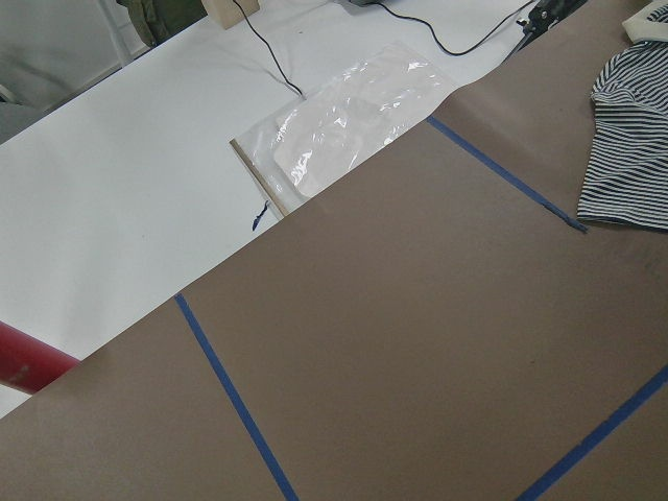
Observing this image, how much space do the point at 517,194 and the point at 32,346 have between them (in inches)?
23.69

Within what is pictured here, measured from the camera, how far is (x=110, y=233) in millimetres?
817

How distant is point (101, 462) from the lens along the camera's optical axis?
51.1cm

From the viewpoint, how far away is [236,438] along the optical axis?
19.42 inches

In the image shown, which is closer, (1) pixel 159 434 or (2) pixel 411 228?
(1) pixel 159 434

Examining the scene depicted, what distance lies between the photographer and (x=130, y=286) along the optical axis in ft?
2.463

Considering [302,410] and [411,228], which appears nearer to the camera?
[302,410]

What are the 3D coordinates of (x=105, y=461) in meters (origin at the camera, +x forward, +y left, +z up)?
(0.511, 0.241, -0.220)

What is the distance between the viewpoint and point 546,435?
0.434m

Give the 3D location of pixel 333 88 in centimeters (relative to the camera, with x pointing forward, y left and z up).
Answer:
(88.1, 0.2, 30.0)

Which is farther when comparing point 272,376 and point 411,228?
point 411,228

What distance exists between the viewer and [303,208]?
0.625 meters

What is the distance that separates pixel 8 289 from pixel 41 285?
6.1 centimetres

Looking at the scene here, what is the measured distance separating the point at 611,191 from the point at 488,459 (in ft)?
1.062

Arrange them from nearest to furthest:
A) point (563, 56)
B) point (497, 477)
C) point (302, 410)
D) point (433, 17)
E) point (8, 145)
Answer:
point (497, 477)
point (302, 410)
point (563, 56)
point (433, 17)
point (8, 145)

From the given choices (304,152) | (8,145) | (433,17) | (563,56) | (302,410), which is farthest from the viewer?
(8,145)

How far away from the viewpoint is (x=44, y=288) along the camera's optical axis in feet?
2.575

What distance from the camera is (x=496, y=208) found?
0.563 m

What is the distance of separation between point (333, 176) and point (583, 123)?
0.358 metres

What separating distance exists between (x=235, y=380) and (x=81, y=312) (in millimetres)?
359

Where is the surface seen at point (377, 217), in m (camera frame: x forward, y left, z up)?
(0.593, -0.052, 0.044)

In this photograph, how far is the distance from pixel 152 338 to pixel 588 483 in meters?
0.470

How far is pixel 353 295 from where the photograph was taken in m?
0.547
